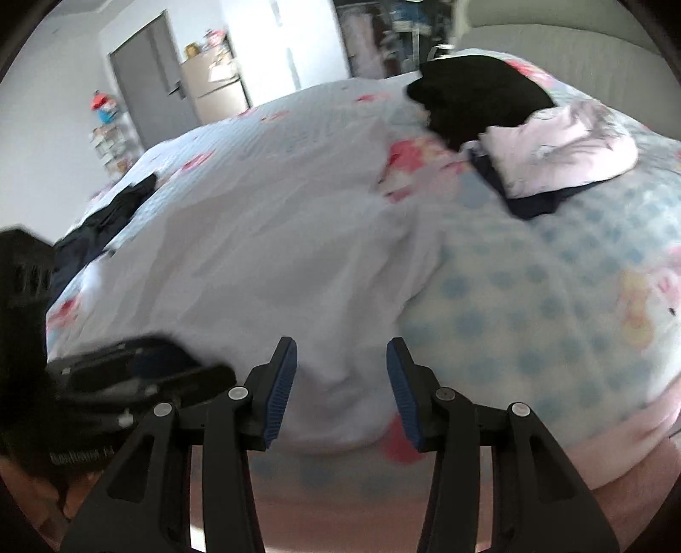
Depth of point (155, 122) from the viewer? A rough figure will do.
about 82 in
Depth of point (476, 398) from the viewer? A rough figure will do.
about 4 in
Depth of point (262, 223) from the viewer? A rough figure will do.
about 9 in
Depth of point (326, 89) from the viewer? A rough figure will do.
about 37 in
